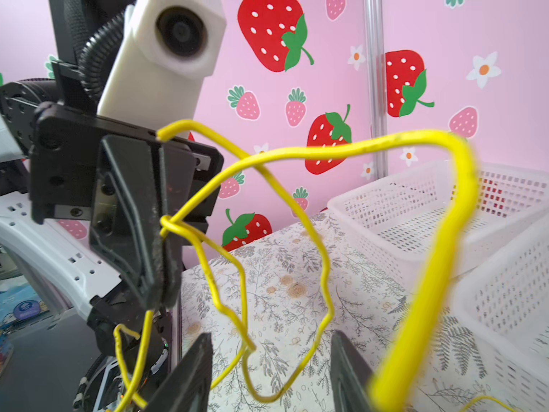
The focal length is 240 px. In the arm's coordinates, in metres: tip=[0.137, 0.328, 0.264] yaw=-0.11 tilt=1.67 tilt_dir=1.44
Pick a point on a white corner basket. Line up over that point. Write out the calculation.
White corner basket: at (508, 299)
Where the gripper would land: below the picture
Gap right in the picture ≈ 0.265 m
Gap up in the picture ≈ 0.169 m
Picture right, in the arm's axes = (cos(yaw), sin(yaw)) = (cos(-0.11), sin(-0.11)) = (0.994, -0.110)
Picture up, in the arm's axes = (-sin(yaw), cos(yaw)) = (0.110, 0.994)
Move = gap right × picture right + gap up × picture up = 0.265 × (0.994, -0.110) + 0.169 × (0.110, 0.994) = (0.282, 0.139) m
New position = tip + move = (0.137, 0.328) + (0.282, 0.139) = (0.419, 0.467) m
Length of the move = √(0.282² + 0.139²) = 0.314 m
Lined up before moving (within 0.02 m)? 0.314 ≥ 0.02, so no
